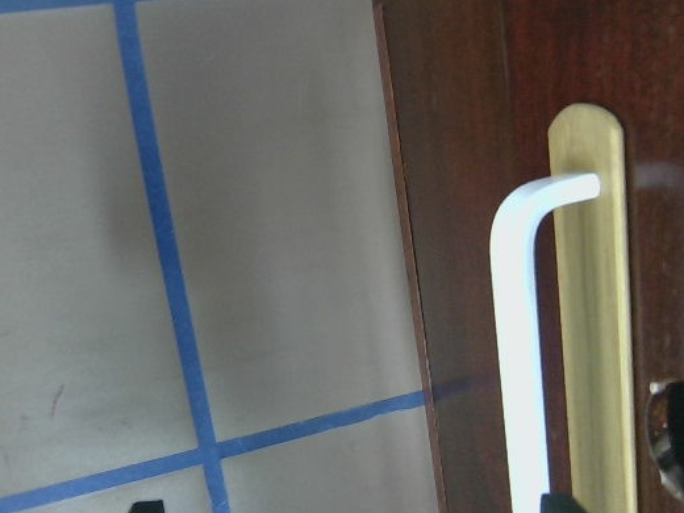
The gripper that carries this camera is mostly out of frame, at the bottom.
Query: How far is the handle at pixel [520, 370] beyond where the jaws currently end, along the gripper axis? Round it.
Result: The handle at pixel [520, 370]: 0.03 meters.
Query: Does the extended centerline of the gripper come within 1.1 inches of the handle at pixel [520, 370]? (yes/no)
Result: No.
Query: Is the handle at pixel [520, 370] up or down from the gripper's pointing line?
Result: Move up.
